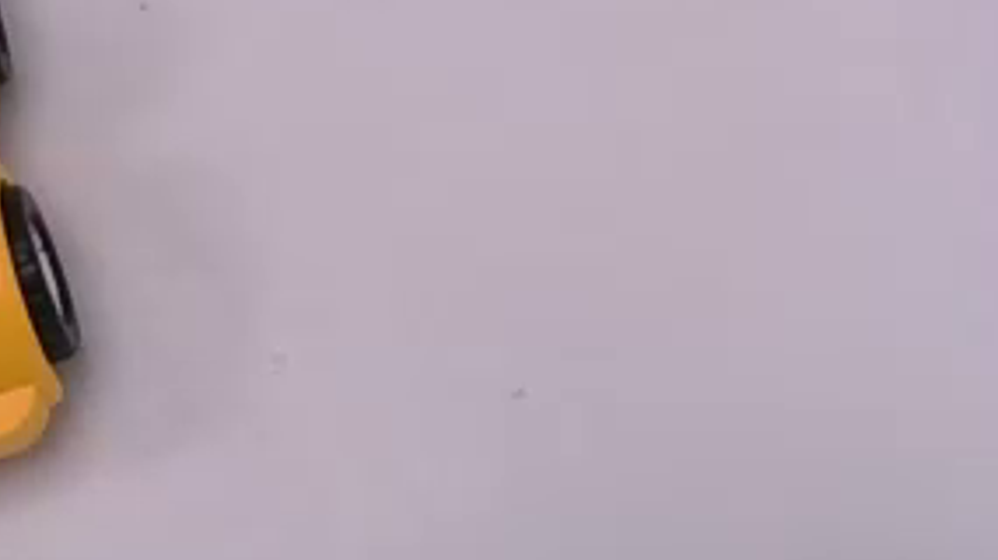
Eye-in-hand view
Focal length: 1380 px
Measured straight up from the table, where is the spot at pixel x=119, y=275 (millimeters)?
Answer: 0
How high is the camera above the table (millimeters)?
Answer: 203
